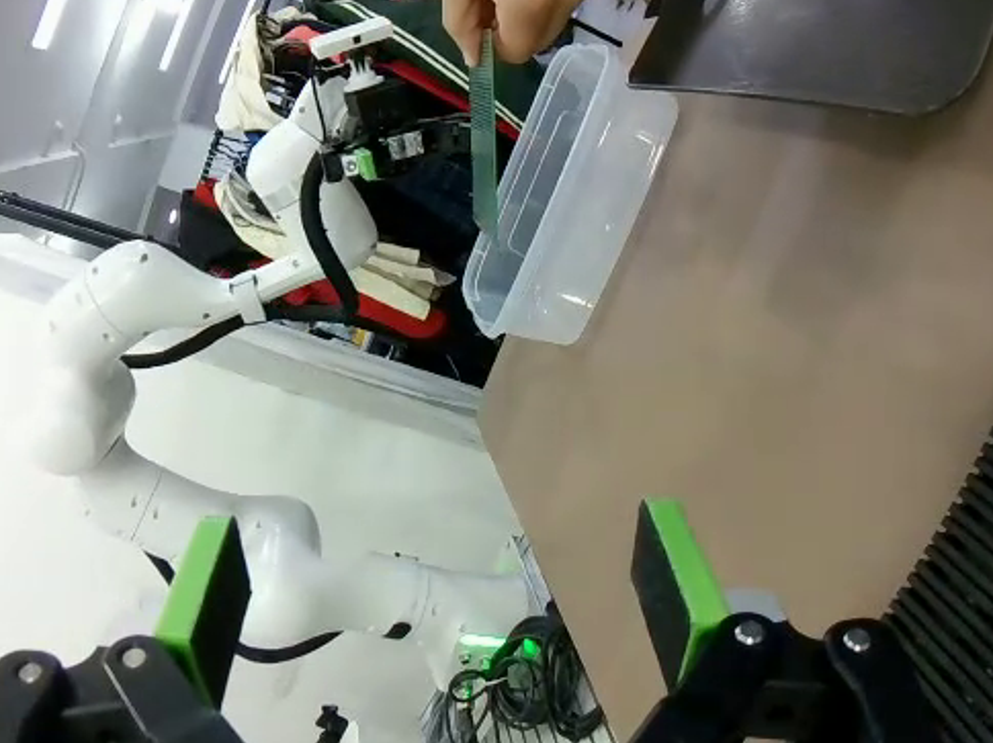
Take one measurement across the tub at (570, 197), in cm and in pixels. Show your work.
Actual size ≈ 29.6 cm
Opposite edges: (512, 334), (625, 62)
Apparent size = √((625 − 512)² + (334 − 62)²) = 295 px
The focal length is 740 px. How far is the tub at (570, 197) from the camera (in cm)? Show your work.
Depth = focal length × actual size ÷ apparent size = 740 × 29.6 ÷ 295 = 74.3 cm
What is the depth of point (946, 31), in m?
0.301
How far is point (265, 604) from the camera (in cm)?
85.3
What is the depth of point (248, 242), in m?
2.011
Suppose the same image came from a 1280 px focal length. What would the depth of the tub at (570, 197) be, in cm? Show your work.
Depth = focal length × actual size ÷ apparent size = 1280 × 29.6 ÷ 295 = 128.4 cm
